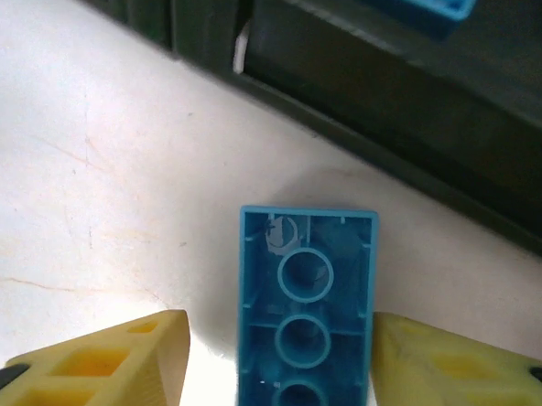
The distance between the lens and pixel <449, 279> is 3.9 inches.
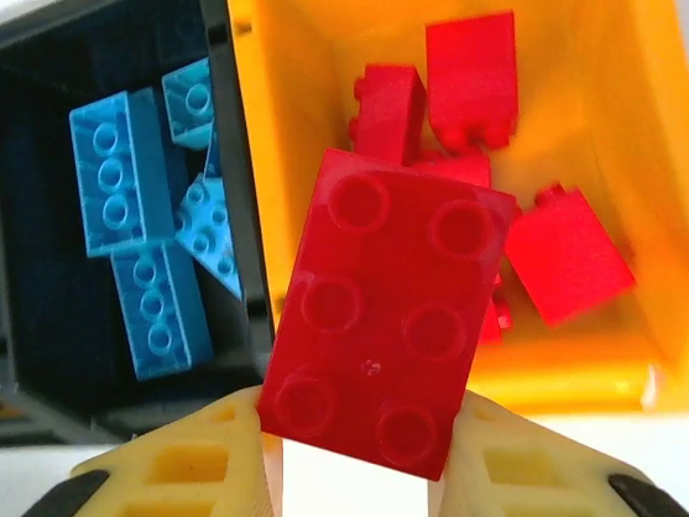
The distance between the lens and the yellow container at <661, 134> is 4.7 inches.
